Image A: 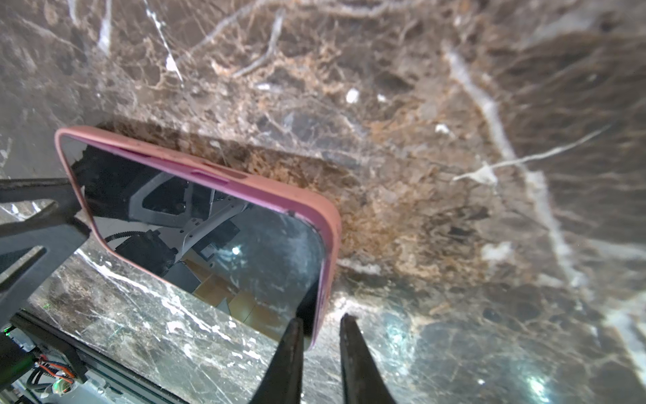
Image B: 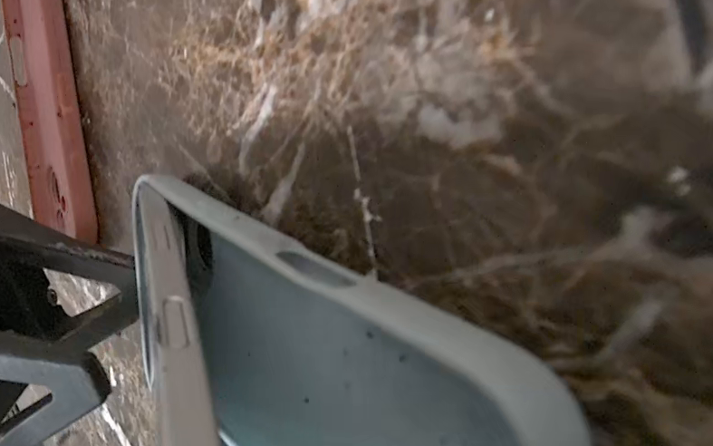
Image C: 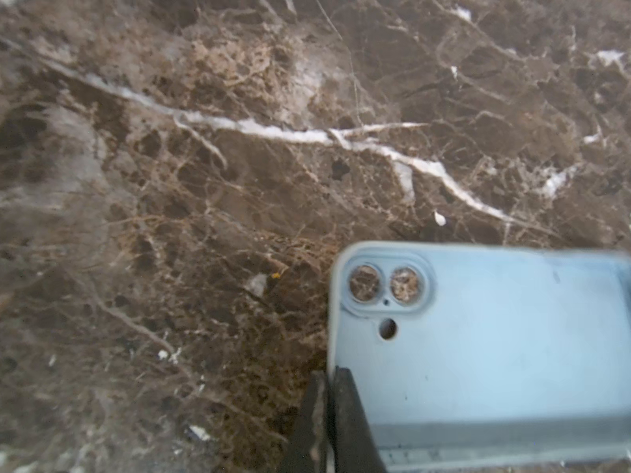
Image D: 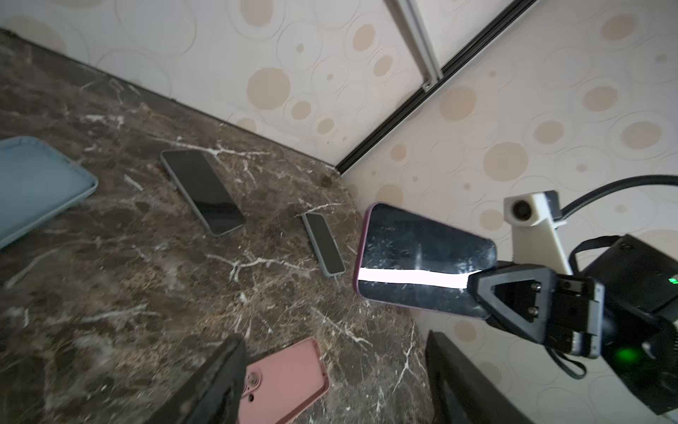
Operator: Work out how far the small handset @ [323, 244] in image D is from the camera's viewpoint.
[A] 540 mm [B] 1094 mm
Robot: A
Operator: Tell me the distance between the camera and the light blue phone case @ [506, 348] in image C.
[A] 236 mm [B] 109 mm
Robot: B
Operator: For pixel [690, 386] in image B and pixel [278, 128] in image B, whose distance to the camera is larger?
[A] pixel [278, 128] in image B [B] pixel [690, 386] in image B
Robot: A
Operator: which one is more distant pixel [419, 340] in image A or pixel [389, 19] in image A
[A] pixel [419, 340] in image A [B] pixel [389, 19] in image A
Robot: A
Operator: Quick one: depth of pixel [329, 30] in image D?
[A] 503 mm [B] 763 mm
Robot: A
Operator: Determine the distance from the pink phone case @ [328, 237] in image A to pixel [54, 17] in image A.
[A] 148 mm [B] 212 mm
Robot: A
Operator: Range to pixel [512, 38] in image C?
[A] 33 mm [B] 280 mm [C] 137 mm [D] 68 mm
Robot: C
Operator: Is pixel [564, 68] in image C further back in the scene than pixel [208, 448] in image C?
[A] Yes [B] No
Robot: A
